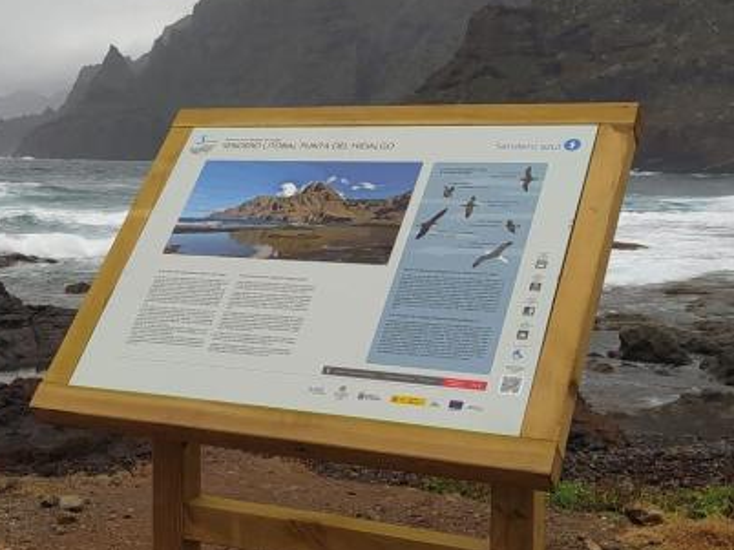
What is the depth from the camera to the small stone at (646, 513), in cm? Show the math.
Edges: (622, 513), (664, 514)
Real size across the view: about 22.3 cm
Apparent size = sqrt((664 - 622)^2 + (514 - 513)^2) = 42 px
Focal length: about 1120 px
Depth = focal length * real size / apparent size = 1120 * 22.3 / 42 = 594.7 cm
